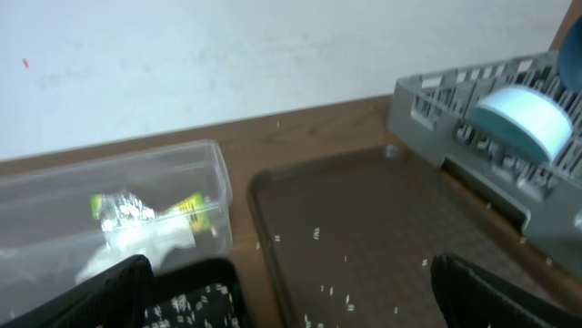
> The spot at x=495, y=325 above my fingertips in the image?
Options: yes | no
no
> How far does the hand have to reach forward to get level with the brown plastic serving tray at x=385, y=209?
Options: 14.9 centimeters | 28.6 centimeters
28.6 centimeters
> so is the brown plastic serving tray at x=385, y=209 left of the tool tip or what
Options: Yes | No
No
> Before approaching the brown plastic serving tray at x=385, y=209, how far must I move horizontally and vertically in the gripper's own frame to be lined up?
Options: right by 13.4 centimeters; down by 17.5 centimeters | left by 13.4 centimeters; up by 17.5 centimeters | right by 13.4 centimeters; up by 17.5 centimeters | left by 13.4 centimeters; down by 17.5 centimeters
right by 13.4 centimeters; down by 17.5 centimeters
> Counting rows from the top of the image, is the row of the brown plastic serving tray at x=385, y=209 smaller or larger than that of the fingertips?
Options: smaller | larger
smaller
